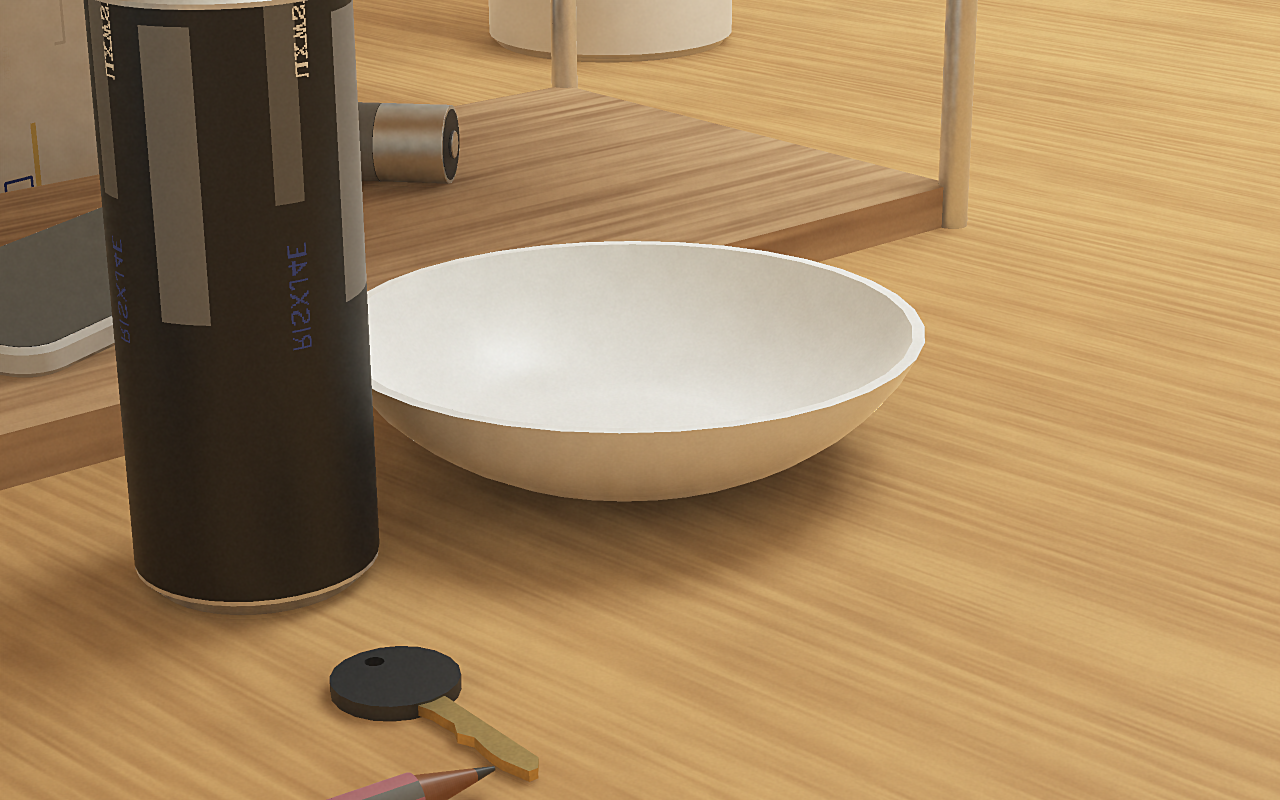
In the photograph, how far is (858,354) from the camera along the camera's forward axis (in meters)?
0.574

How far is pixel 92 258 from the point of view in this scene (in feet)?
2.118

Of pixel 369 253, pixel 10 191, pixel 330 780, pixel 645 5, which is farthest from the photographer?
pixel 645 5

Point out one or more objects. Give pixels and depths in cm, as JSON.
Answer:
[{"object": "key", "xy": [419, 695], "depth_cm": 43.7}]

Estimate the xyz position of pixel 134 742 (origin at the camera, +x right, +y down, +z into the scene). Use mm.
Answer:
(-95, 65, 427)

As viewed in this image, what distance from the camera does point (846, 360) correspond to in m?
0.576

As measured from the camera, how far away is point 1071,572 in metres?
0.496

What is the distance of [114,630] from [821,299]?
0.214 metres

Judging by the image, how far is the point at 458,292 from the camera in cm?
60.2

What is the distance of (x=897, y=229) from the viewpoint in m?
0.736

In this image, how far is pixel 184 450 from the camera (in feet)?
1.516

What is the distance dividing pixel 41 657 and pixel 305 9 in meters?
0.142

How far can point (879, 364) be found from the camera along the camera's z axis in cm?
56.0

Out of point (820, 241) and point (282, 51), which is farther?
point (820, 241)

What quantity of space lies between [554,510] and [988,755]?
0.144 metres

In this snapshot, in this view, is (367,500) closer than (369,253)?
Yes

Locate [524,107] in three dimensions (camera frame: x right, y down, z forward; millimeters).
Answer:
(-44, -111, 855)

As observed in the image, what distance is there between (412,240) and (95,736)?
0.286m
